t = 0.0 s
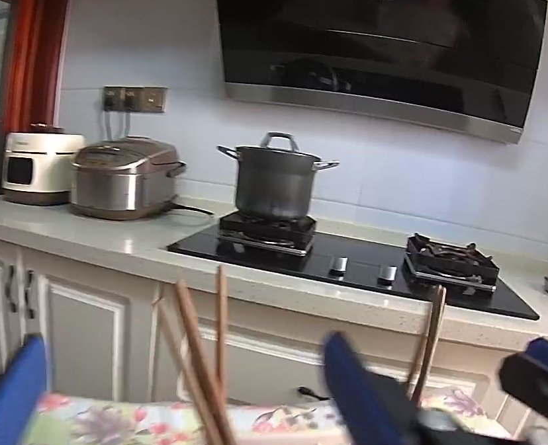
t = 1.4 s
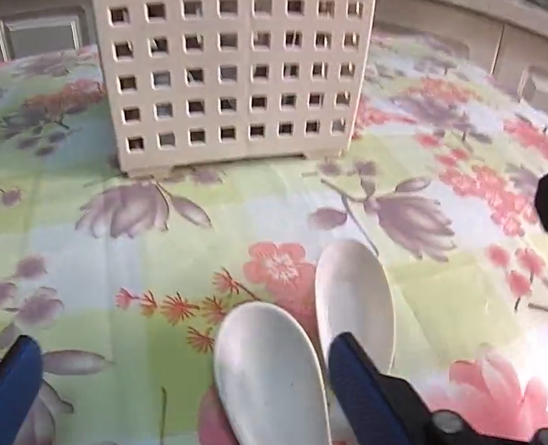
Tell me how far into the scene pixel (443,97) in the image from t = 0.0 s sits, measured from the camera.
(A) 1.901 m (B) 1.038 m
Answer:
B
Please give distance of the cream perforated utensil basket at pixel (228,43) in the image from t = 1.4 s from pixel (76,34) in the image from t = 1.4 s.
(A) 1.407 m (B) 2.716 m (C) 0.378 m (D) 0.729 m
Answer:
D
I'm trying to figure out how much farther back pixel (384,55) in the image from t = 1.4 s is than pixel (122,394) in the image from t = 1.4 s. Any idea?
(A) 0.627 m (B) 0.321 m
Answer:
B
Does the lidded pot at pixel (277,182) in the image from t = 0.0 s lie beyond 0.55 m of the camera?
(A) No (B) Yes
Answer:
B
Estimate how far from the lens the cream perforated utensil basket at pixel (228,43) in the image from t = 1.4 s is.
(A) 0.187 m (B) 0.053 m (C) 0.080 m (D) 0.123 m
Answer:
A
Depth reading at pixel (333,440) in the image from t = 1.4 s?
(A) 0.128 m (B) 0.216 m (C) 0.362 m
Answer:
A
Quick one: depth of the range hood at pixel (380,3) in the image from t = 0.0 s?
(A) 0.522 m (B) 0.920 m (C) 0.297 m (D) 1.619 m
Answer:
B
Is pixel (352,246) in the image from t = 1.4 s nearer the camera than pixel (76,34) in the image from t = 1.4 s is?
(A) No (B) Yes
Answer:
B
